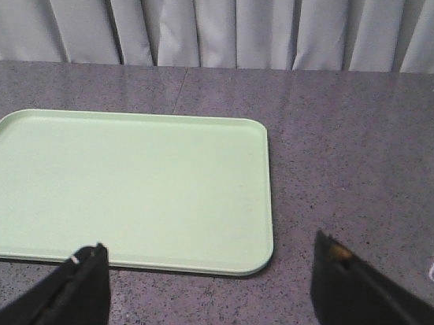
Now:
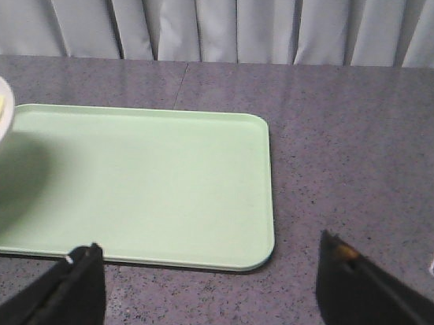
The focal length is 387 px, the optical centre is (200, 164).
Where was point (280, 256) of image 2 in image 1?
[279, 261]
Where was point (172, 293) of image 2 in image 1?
[172, 297]
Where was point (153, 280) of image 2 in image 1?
[153, 285]
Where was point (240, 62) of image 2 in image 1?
[239, 68]
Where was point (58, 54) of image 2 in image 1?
[59, 60]
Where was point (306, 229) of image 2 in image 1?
[304, 233]
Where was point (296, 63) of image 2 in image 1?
[295, 68]
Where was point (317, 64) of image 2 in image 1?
[315, 69]
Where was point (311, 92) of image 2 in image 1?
[310, 97]
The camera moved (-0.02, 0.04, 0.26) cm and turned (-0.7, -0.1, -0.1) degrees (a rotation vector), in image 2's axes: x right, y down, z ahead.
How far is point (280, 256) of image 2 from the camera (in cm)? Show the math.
Match in image 1: (279, 261)
Lens distortion: small
With the camera's turn undone = (279, 261) rotated by (0.7, 0.1, 0.1) degrees = (279, 256)
Shift in x = 279 − 280 = -1 px, too small to triangulate
Depth by eye ≈ 36.6 cm
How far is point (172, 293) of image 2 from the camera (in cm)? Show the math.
Match in image 1: (172, 297)
Lens distortion: small
With the camera's turn undone = (172, 297) rotated by (0.7, 0.1, 0.1) degrees = (173, 292)
Shift in x = 173 − 172 = 1 px, too small to triangulate
Depth by eye ≈ 33.7 cm
